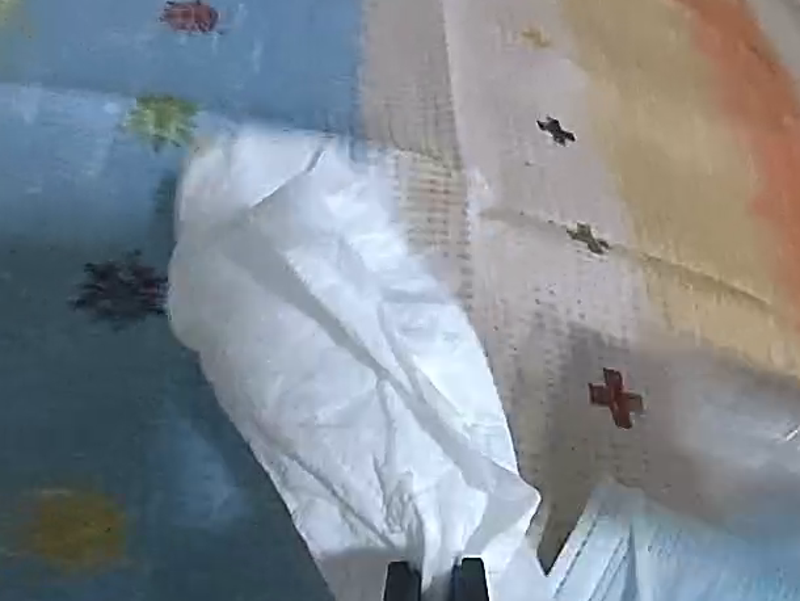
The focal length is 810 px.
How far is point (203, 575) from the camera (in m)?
0.157
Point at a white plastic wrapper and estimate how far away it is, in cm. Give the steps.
Position in the image: (342, 360)
Opposite edges: (253, 452), (473, 330)
Span in pixels = √((473 − 253)² + (452 − 330)²) = 252 px
True span ≈ 5.1 cm
Distance from the camera = focal length × true span / span in pixels = 810 × 5.1 / 252 = 16.4 cm
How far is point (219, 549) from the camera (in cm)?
16.1
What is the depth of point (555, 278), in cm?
24.8
